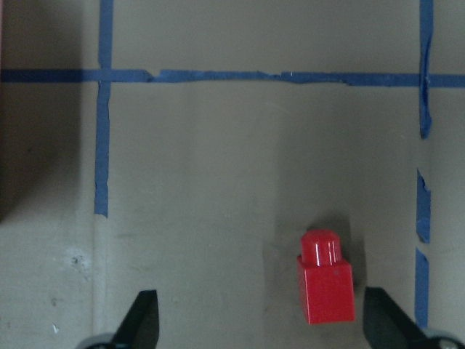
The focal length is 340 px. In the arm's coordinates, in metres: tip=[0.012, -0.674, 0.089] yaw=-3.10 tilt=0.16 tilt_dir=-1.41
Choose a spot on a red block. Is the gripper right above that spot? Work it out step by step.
Red block: at (325, 273)
Where the gripper would land: (253, 258)
Error right in the picture ≈ 0.046 m
Error up in the picture ≈ -0.004 m
Picture right, in the arm's axes = (cos(yaw), sin(yaw)) = (cos(-3.10), sin(-3.10)) = (-0.999, -0.042)
Picture up, in the arm's axes = (-sin(yaw), cos(yaw)) = (0.042, -0.999)
Move = error right × picture right + error up × picture up = 0.046 × (-0.999, -0.042) + (-0.004) × (0.042, -0.999) = (-0.046, 0.002) m
New position = tip + move = (0.012, -0.674) + (-0.046, 0.002) = (-0.034, -0.672) m
Length of the move = √((-0.046)² + 0.002²) = 0.046 m
Lined up (within 0.02 m)? 0.046 ≥ 0.02, so no
